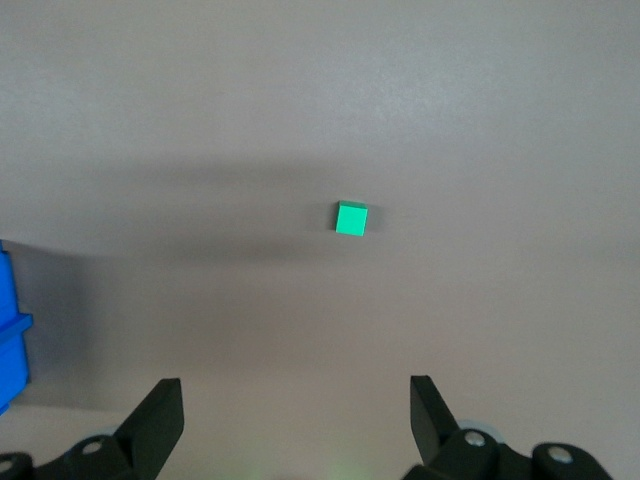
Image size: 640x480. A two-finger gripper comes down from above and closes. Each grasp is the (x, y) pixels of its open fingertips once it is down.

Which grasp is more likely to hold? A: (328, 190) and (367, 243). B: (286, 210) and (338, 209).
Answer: A

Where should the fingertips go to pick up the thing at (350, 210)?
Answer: [[329, 213], [371, 218]]

